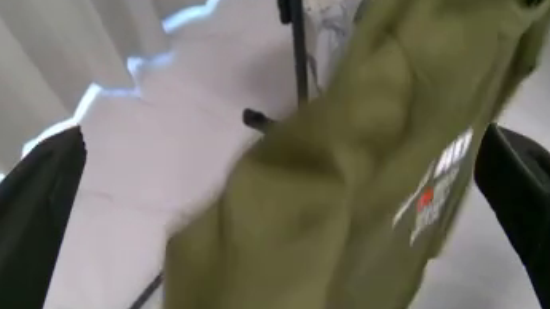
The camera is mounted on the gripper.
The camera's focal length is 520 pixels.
[request] As seen in the photo, which lies farther from the camera: point x=115, y=24 or point x=313, y=19?
[reply] Point x=115, y=24.
[request] How far does the camera sit from point x=542, y=86 (feet)? A rough figure will do.
[reply] ~5 ft.
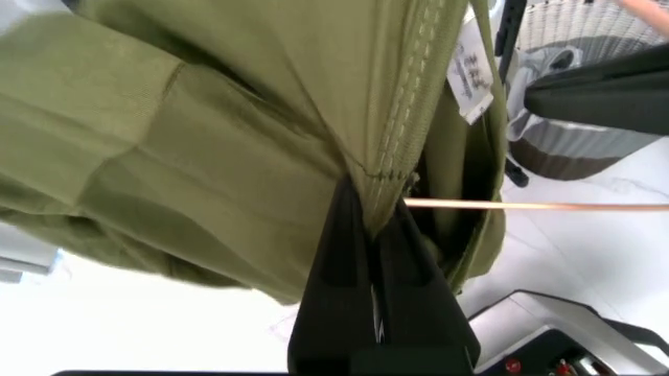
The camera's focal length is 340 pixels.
[request] As seen in the photo, which lies farther from the camera: point x=622, y=166 or point x=546, y=25?
[reply] Point x=622, y=166.
[request] How far does the camera sit from point x=555, y=132 (feet)? A rough figure will do.
[reply] ~3 ft.
